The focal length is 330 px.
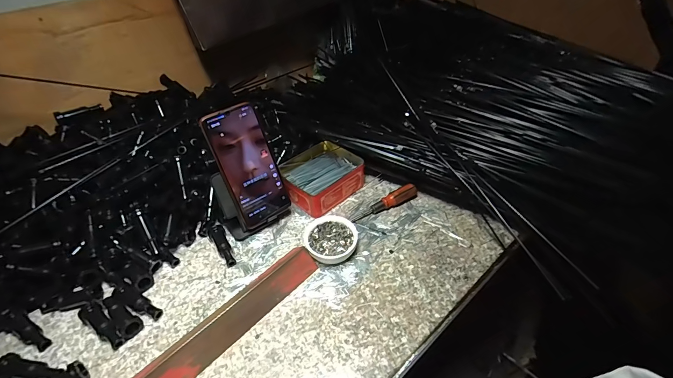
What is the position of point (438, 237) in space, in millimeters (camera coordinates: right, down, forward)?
(148, 70, 486)

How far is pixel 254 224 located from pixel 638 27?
0.655m

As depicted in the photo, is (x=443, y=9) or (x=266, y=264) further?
(x=443, y=9)

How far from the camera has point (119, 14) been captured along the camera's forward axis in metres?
0.540

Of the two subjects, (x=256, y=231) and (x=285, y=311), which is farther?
(x=256, y=231)

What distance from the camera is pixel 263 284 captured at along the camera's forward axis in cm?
41.4

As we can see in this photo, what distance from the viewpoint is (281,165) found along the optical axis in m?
0.560

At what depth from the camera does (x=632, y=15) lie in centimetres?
51.0

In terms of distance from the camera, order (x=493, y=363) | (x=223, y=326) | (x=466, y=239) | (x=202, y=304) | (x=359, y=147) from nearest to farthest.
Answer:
1. (x=223, y=326)
2. (x=202, y=304)
3. (x=466, y=239)
4. (x=359, y=147)
5. (x=493, y=363)

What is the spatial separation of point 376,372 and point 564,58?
20.83 inches

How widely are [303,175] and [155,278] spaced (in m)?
0.264

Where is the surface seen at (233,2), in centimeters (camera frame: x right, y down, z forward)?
(-16.9, -30.4, 54.4)

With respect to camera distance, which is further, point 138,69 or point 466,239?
point 138,69

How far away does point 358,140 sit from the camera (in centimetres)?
55.5

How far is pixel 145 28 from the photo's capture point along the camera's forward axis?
1.884 feet

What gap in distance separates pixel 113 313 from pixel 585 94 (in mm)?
675

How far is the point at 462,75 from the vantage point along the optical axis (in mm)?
537

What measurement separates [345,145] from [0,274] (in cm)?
50.1

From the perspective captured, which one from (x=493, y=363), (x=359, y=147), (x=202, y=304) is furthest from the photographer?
(x=493, y=363)

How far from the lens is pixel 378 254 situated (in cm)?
46.7

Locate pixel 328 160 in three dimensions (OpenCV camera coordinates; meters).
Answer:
(-0.014, -0.050, 0.593)

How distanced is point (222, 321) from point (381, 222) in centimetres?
25.9

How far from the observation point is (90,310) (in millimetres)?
402
